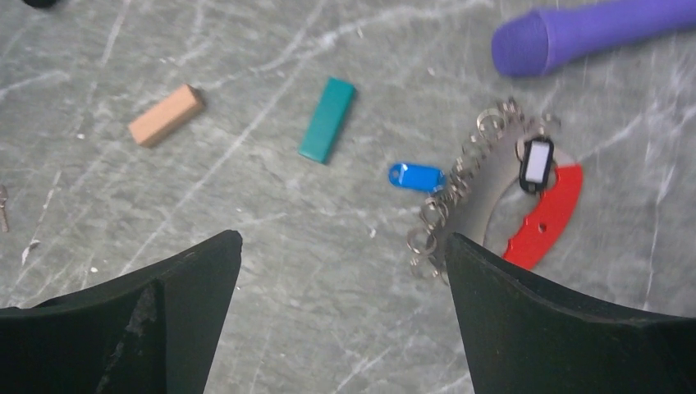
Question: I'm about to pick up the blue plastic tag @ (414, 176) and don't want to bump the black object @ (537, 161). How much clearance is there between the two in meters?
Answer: 0.060

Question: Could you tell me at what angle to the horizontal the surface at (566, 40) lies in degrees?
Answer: 32

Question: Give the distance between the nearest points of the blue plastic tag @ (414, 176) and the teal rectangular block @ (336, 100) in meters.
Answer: 0.056

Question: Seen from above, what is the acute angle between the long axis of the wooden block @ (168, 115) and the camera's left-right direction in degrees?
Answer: 31

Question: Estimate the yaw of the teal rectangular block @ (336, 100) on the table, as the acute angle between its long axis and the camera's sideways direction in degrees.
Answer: 67

